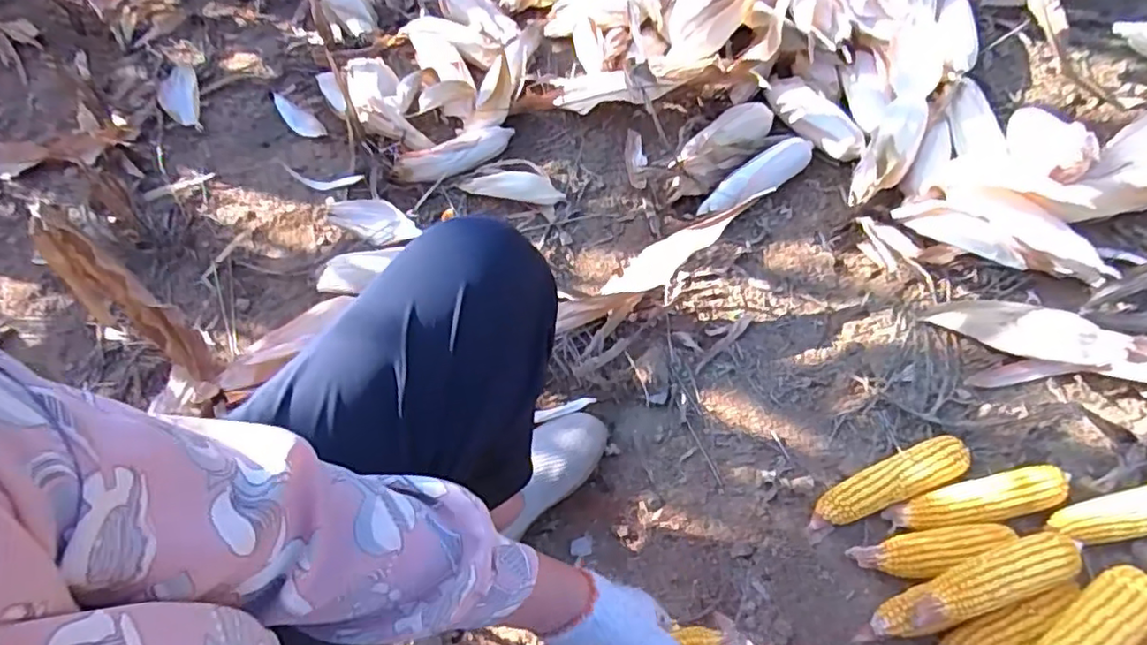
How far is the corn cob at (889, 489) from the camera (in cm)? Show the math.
Edges: (811, 515), (969, 449)
Physical size ≈ 19.3 cm
Size in the image = √((969 - 811)² + (515 - 449)²) = 171 px
Focal length ≈ 640 px
Distance = focal length × physical size / size in the image = 640 × 19.3 / 171 = 72.2 cm
